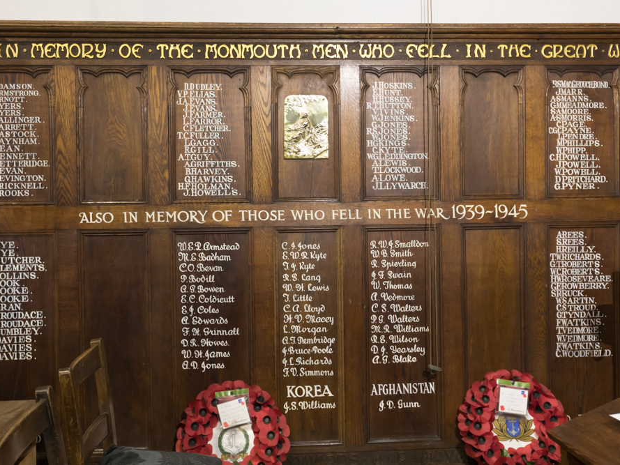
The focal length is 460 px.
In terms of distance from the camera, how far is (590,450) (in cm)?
158

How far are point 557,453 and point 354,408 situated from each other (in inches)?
48.4

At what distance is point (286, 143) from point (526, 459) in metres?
2.44

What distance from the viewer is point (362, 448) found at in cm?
297

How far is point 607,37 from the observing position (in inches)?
118

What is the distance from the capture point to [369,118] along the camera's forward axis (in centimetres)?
298

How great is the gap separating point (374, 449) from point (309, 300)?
1.05 m

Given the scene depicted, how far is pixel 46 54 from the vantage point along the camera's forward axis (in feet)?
9.31

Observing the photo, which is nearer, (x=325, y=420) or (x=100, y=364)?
(x=100, y=364)

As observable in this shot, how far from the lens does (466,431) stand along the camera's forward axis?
2924 millimetres

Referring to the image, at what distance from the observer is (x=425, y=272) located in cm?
301

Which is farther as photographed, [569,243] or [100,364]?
[569,243]

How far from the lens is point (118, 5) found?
2.86 meters

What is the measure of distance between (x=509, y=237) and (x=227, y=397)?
2076mm

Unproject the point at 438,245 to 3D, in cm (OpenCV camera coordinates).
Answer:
(84, 8, 300)

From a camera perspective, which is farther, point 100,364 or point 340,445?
point 340,445

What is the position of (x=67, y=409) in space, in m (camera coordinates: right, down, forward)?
(-1.01, 0.73, 1.89)

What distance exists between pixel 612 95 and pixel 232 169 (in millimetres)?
2551

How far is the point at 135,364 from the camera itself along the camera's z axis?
2900mm

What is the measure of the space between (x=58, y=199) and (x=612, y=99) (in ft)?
11.9

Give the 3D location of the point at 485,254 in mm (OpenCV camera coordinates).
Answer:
(1155, 146, 3016)
